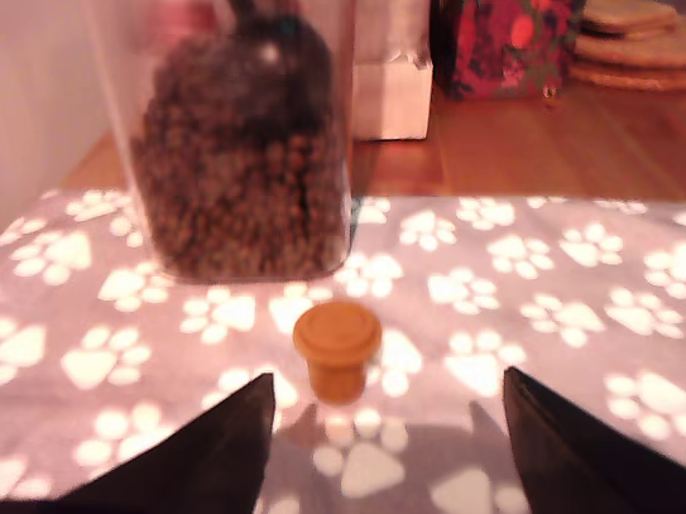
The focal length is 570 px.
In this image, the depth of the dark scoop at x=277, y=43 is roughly 21 cm.
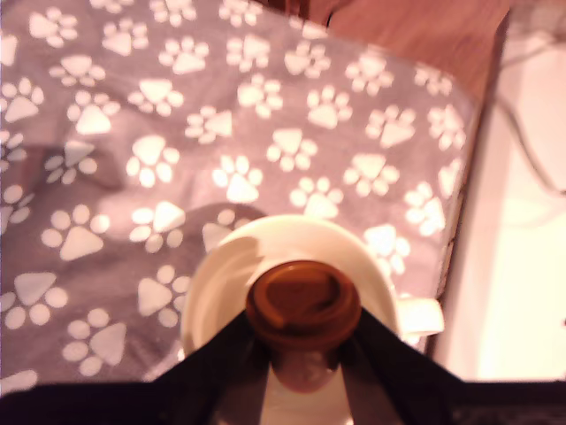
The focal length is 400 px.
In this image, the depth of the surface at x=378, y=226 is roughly 25 cm.
